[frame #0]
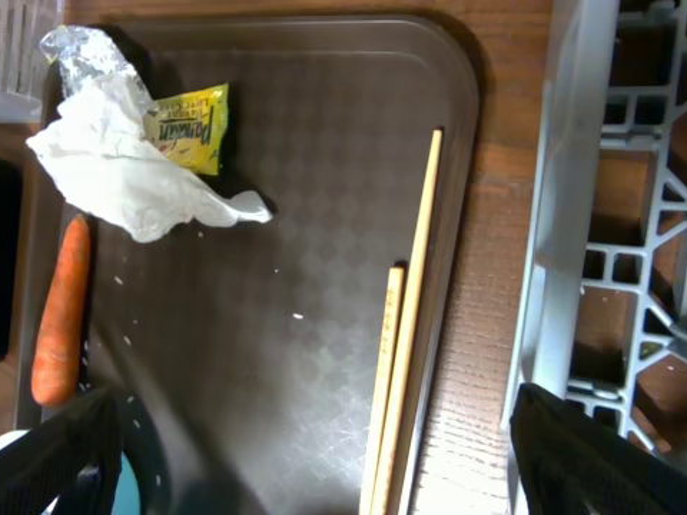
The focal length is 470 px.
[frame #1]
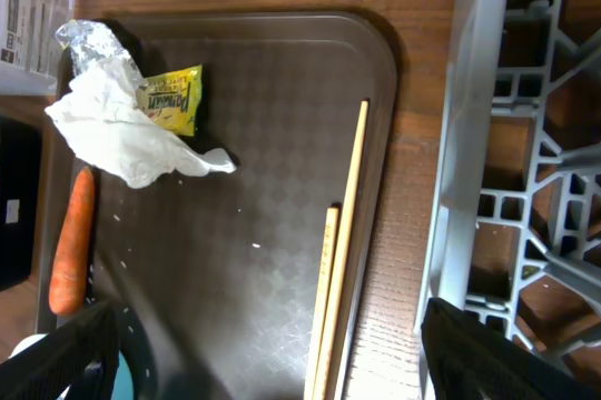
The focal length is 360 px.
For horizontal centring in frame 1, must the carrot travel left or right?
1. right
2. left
1
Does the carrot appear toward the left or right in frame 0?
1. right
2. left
2
